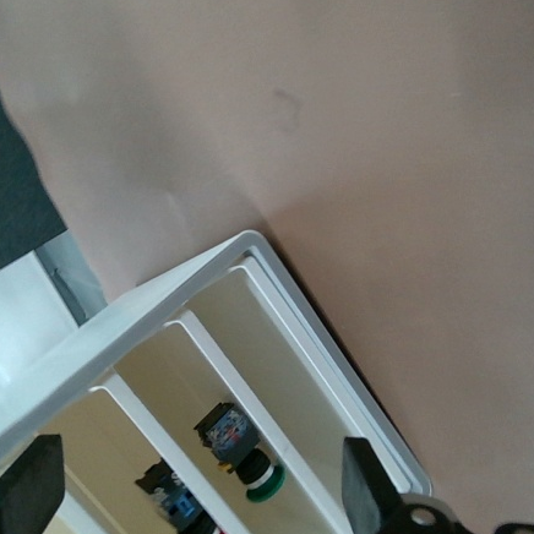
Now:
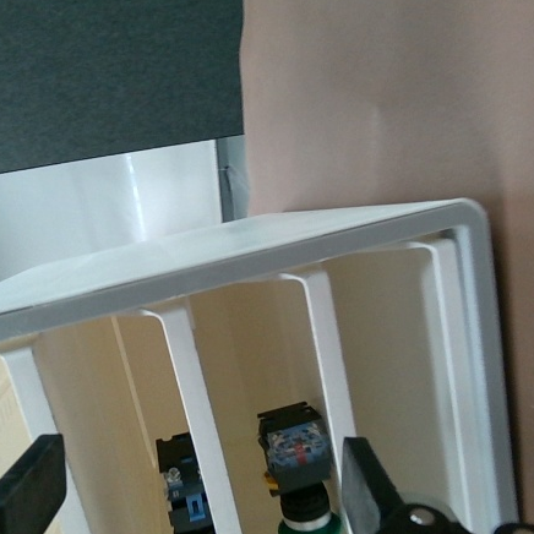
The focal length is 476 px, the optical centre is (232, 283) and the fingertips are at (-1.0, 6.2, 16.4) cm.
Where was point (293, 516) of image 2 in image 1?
[250, 479]
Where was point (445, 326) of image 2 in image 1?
[275, 308]
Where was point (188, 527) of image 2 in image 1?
[186, 523]
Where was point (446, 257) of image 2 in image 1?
[253, 268]
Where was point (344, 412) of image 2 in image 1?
[247, 393]
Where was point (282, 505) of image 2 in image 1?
[239, 476]
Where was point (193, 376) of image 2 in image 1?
[142, 414]
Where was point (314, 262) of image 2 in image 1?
[179, 307]
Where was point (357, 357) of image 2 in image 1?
[236, 354]
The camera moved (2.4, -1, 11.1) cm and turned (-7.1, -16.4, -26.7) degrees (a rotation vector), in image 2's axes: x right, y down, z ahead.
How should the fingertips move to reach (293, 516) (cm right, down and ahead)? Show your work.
Match in image 1: (250, 479)
Lens distortion: small
With the camera's turn undone = (250, 479) rotated by (7.1, 16.4, 26.7) degrees = (305, 437)
Parallax in y = 437 − 516 = -79 px
Pixels from centre = 437 − 283 = 154 px
Depth = (focal length × move down − pixels from centre × move ahead) ÷ parallax = (476 × (-1) − 154 × 11.1) ÷ (-79) = (-476 − 1709.4) ÷ (-79) = -2185.4 ÷ (-79) = 27.7 cm
Right of the camera = (x − centre x) × depth ÷ focal length = (293 − 232) × 27.7 ÷ 476 = 3.5 cm
Down from the camera = (y − centre y) × depth ÷ focal length = (516 − 283) × 27.7 ÷ 476 = 13.6 cm
Offset = (right, down, depth) − fingertips = (3.5, 13.6, 27.7) − (-1.0, 6.2, 16.4) = (4.5, 7.4, 11.3) cm
Would closing now pinch that exact spot? no
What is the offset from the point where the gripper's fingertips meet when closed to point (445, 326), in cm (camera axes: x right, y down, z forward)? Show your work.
Match in image 1: (275, 308)
Lens distortion: small
With the camera's turn undone = (275, 308) rotated by (7.1, 16.4, 26.7) degrees = (411, 301)
Parallax in x = 411 − 445 = -34 px
Pixels from centre = 411 − 232 = 179 px
Depth = (focal length × move right − pixels from centre × move ahead) ÷ parallax = (476 × 2.4 − 179 × 11.1) ÷ (-34) = (1142.4 − 1986.9) ÷ (-34) = -844.5 ÷ (-34) = 24.8 cm
Right of the camera = (x − centre x) × depth ÷ focal length = (445 − 232) × 24.8 ÷ 476 = 11.1 cm
Down from the camera = (y − centre y) × depth ÷ focal length = (326 − 283) × 24.8 ÷ 476 = 2.2 cm
Offset = (right, down, depth) − fingertips = (11.1, 2.2, 24.8) − (-1.0, 6.2, 16.4) = (12.1, -4.0, 8.4) cm
Would closing now pinch that exact spot? no
